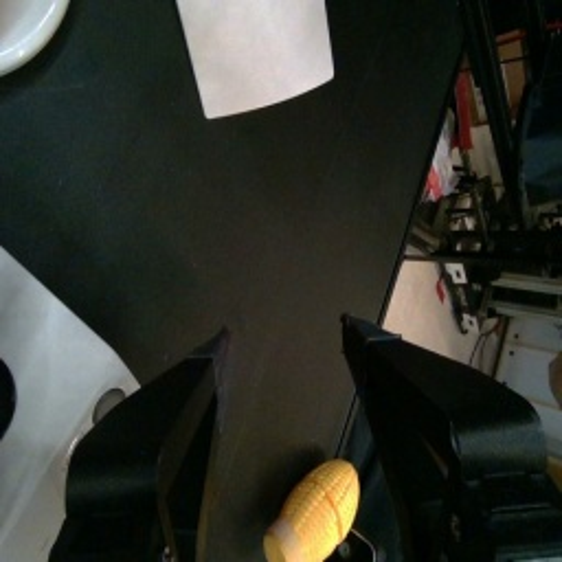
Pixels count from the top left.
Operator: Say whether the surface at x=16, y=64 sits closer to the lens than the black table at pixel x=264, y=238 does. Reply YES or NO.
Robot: YES.
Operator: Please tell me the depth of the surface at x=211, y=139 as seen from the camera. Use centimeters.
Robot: Roughly 18.5 centimeters.
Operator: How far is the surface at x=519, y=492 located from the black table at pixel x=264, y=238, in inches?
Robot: ~6.5 inches
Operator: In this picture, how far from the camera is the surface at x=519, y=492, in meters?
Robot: Roughly 0.069 meters from the viewpoint.
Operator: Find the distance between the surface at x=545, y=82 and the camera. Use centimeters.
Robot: That's 49.2 centimeters.
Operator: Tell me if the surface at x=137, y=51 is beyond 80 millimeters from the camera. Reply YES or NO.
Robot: YES.
